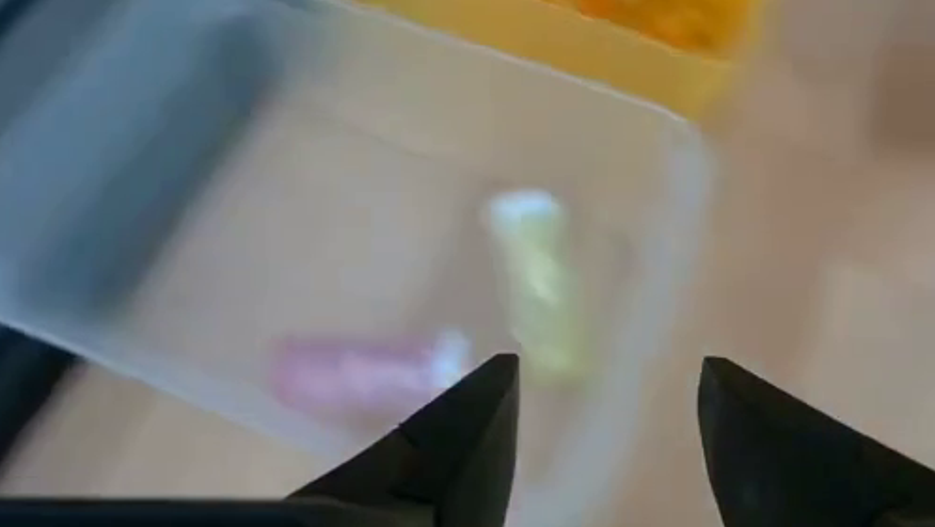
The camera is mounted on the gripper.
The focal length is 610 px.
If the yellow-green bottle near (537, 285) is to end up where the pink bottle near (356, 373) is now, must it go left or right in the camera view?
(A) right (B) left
(B) left
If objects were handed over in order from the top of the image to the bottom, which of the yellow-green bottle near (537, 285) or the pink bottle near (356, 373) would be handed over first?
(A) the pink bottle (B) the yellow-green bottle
(B) the yellow-green bottle
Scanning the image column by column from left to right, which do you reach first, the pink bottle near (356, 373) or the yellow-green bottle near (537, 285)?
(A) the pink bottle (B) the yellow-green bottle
(A) the pink bottle
